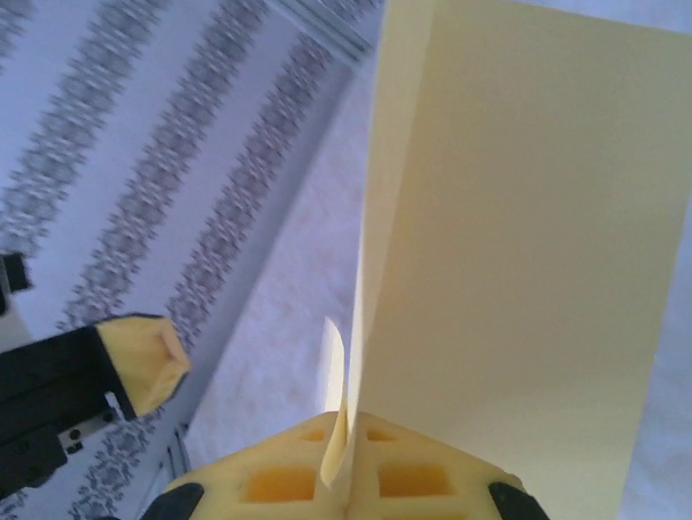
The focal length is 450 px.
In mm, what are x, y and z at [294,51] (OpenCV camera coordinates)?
(-88, -359, 773)

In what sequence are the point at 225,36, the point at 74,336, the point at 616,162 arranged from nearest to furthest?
1. the point at 616,162
2. the point at 74,336
3. the point at 225,36

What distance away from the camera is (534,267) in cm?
14.0

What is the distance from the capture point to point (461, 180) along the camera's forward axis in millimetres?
137

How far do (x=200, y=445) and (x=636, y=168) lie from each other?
65.0cm

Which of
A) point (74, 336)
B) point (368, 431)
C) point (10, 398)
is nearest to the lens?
point (368, 431)

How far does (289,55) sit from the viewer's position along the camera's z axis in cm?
77.0

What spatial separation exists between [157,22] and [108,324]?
0.598 meters

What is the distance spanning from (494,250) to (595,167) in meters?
0.040

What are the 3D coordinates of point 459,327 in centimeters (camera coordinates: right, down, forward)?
(3.6, 2.1, 14.1)

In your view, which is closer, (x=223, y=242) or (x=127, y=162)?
(x=127, y=162)

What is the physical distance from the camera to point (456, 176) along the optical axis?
0.449 feet

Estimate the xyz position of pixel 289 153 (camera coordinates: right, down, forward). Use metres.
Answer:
(-0.100, -0.188, 0.788)

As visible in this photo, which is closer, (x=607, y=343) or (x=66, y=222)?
(x=607, y=343)

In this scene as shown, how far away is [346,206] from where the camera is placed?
1.872 ft

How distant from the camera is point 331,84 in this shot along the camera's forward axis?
81.0cm

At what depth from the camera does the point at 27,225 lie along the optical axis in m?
0.624

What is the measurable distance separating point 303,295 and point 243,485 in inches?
19.62

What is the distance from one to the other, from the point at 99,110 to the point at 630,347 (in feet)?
2.379

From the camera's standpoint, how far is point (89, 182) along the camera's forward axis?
2.147 feet

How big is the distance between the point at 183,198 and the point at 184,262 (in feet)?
0.338

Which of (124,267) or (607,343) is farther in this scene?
(124,267)

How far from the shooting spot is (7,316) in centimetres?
24.3
